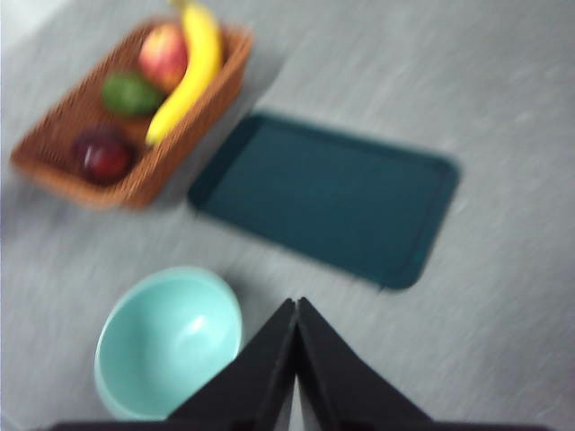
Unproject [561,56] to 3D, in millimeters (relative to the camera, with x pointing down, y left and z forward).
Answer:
(-186, -313, 475)

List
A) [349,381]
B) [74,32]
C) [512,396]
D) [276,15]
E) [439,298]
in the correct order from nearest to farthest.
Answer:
[349,381]
[512,396]
[439,298]
[276,15]
[74,32]

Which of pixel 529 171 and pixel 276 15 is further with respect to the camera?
pixel 276 15

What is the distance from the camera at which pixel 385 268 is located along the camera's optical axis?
37.4 cm

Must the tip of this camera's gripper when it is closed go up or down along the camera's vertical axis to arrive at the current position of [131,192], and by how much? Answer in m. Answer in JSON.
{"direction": "up", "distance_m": 0.051}

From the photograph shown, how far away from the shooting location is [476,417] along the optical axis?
0.989 ft

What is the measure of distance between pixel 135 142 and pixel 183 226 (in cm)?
15.2

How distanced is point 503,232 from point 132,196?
0.37 m

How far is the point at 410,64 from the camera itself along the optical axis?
20.23 inches

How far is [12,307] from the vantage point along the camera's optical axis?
1.414ft

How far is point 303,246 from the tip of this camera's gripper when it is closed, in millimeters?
279

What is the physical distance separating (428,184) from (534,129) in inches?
5.15

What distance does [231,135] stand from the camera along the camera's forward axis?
1.652 ft

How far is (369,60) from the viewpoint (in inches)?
20.95

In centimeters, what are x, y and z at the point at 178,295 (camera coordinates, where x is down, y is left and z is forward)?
(7.6, 10.8, 37.6)

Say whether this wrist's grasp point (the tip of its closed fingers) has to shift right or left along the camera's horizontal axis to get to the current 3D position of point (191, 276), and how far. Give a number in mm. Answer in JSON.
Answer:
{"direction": "left", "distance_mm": 92}

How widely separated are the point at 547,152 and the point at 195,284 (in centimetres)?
36.9

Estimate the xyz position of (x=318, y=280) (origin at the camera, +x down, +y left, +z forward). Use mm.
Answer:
(63, -23, 383)

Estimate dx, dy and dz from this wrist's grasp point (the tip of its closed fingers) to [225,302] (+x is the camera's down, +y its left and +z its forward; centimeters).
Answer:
(4.7, 6.2, 23.1)

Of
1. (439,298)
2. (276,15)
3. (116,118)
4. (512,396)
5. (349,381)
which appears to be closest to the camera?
(349,381)

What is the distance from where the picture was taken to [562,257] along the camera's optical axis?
353 millimetres

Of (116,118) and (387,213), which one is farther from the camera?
(116,118)

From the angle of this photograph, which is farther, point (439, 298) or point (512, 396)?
point (439, 298)

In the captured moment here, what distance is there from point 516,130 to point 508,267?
16.1cm

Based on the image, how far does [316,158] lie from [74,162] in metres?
0.31

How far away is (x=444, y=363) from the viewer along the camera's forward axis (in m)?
0.33

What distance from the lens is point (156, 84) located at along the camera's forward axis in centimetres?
53.3
